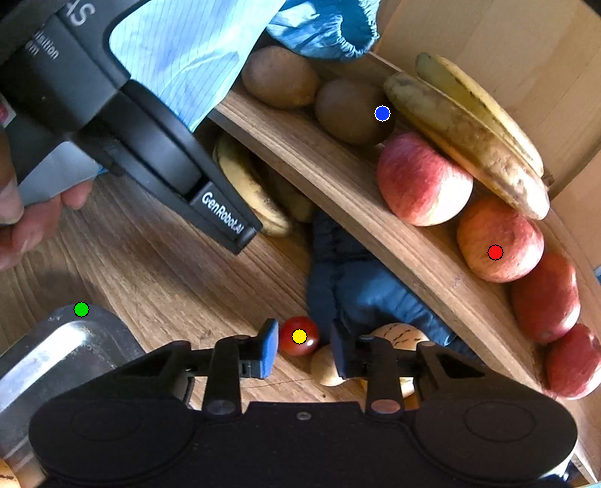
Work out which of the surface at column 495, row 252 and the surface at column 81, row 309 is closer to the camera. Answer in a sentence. Checking the surface at column 495, row 252 against the surface at column 81, row 309, the one with less depth is the surface at column 81, row 309.
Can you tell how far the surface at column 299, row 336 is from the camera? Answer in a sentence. In this image, the depth of the surface at column 299, row 336 is roughly 16.5 centimeters.
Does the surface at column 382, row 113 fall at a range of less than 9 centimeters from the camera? No
